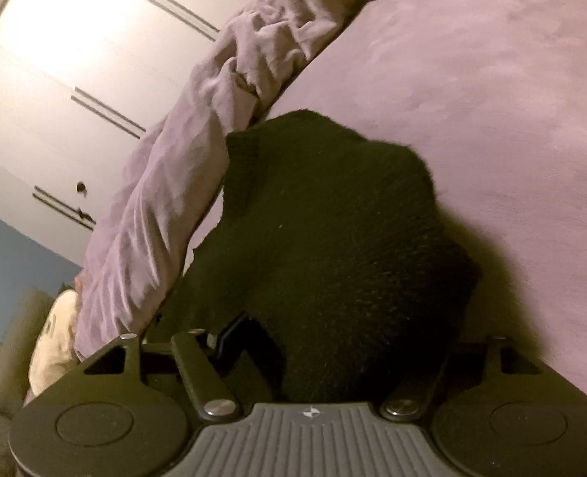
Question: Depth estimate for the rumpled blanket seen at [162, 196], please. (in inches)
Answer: 18.4 in.

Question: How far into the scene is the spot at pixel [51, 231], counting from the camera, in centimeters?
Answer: 190.1 cm.

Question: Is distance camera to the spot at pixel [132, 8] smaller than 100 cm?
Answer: Nope.

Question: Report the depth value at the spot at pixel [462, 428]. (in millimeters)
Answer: 44 mm.

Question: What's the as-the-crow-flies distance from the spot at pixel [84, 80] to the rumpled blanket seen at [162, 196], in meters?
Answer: 1.832 m.

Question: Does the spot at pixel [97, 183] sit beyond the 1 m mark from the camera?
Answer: Yep.

